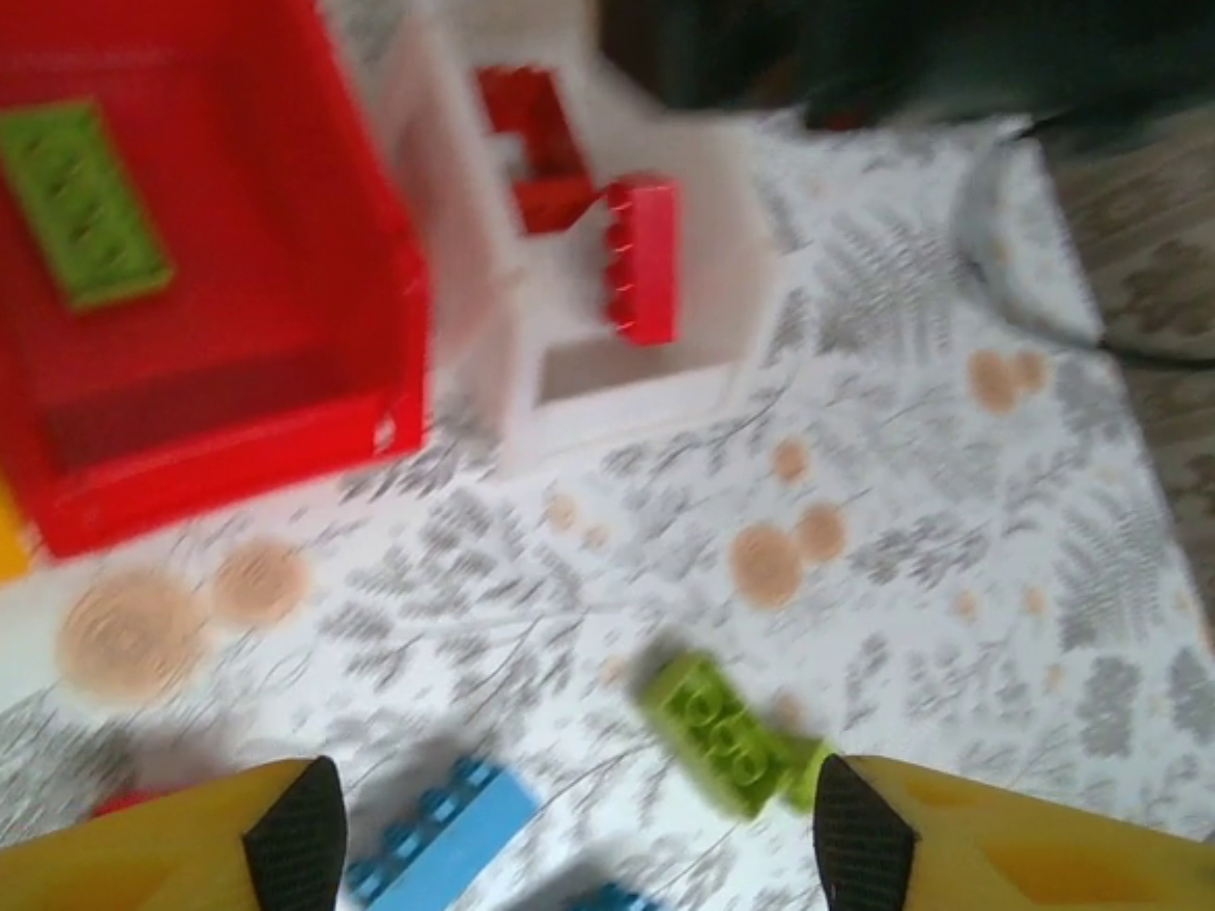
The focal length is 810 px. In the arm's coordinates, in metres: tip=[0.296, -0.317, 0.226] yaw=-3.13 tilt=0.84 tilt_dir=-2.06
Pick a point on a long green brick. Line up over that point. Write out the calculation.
Long green brick: pixel (57, 160)
Where the gripper would land: (288, 745)
Offset right in the image ≈ -0.090 m
Offset up in the image ≈ 0.184 m
Image right, in the arm's axes = (cos(yaw), sin(yaw)) = (cos(-3.13), sin(-3.13)) = (-1.000, -0.012)
Image up, in the arm's axes = (-sin(yaw), cos(yaw)) = (0.012, -1.000)
Move = offset right × image right + offset up × image up = -0.090 × (-1.000, -0.012) + 0.184 × (0.012, -1.000) = (0.092, -0.183) m
Target = tip + move = (0.296, -0.317) + (0.092, -0.183) = (0.388, -0.500) m
Distance to move = √(0.092² + (-0.183)²) = 0.205 m
Lined up already (within 0.02 m)? 0.205 ≥ 0.02, so no
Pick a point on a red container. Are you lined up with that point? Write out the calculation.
Red container: pixel (270, 372)
Where the gripper would land: (288, 745)
Offset right in the image ≈ -0.018 m
Offset up in the image ≈ 0.127 m
Image right, in the arm's axes = (cos(yaw), sin(yaw)) = (cos(-3.13), sin(-3.13)) = (-1.000, -0.012)
Image up, in the arm's axes = (-sin(yaw), cos(yaw)) = (0.012, -1.000)
Move = offset right × image right + offset up × image up = -0.018 × (-1.000, -0.012) + 0.127 × (0.012, -1.000) = (0.020, -0.127) m
Target = tip + move = (0.296, -0.317) + (0.020, -0.127) = (0.316, -0.444) m
Distance to move = √(0.020² + (-0.127)²) = 0.129 m
Lined up (within 0.02 m)? 0.129 ≥ 0.02, so no
